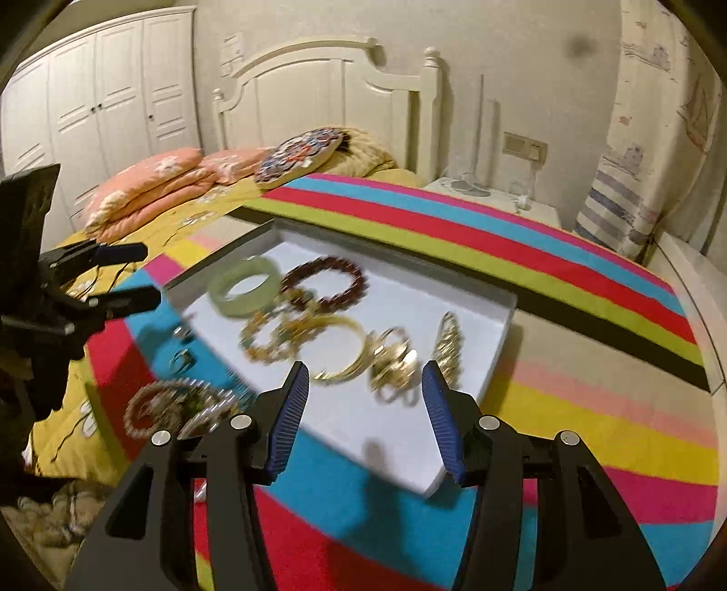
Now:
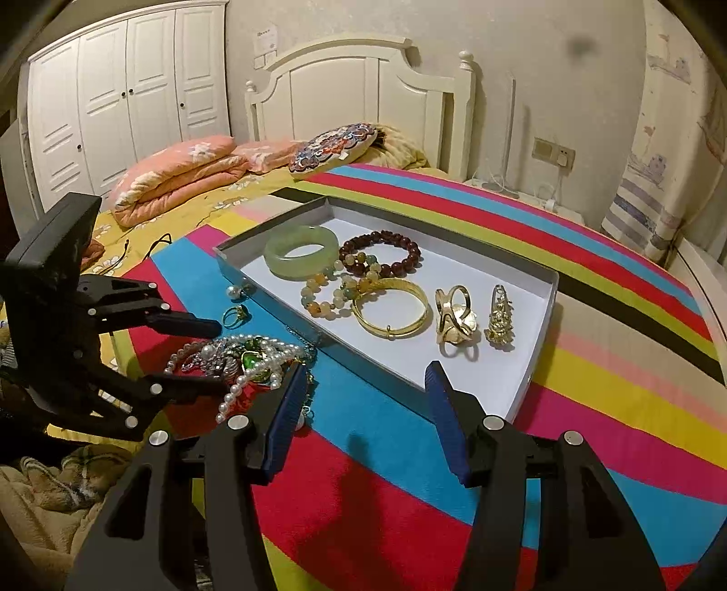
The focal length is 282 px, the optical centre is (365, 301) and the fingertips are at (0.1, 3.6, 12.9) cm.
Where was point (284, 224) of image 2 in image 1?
[230, 255]
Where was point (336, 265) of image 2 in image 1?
[275, 302]
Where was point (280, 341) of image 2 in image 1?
[220, 388]
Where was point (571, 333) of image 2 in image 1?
[531, 360]
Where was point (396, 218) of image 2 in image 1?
[345, 240]
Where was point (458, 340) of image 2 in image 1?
[398, 382]
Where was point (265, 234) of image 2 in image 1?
[210, 268]
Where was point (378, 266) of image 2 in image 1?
[314, 303]
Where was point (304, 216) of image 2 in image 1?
[251, 243]
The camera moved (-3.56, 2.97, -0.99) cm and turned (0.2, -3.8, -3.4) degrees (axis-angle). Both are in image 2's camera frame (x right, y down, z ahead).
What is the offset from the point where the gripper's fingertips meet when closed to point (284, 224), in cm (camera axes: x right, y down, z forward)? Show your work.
In image 1: (230, 255)
Lens distortion: too large to triangulate
Estimated depth ≈ 30.9 cm
Right of the camera ≈ -9.5 cm
Down from the camera ≈ -9.0 cm
From the fingertips = (right, down, depth) - fingertips = (-9.5, -9.0, 30.9) - (0.1, 3.6, 12.9) = (-9.6, -12.6, 18.0) cm
Would closing now pinch that exact spot? no
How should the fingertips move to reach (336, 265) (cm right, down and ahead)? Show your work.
In image 1: (275, 302)
Lens distortion: small
With the camera's turn undone = (275, 302) rotated by (-0.2, 3.8, 3.4) degrees = (295, 298)
Shift in x = 295 - 336 = -41 px
Pixels from centre = 295 - 365 = -70 px
Depth = (focal length * move right - pixels from centre * move ahead) / shift = (282 * (-3.56) - (-70) * (-0.99)) / (-41) = (-1003.92 - 69.3) / (-41) = -1073.22 / (-41) = 26.2 cm
Right of the camera = (x - centre x) * depth / focal length = (336 - 365) * 26.2 / 282 = -2.7 cm
Down from the camera = (y - centre y) * depth / focal length = (265 - 301) * 26.2 / 282 = -3.3 cm
From the fingertips = (right, down, depth) - fingertips = (-2.7, -3.3, 26.2) - (0.1, 3.6, 12.9) = (-2.8, -6.9, 13.3) cm
Would closing now pinch that exact spot? no
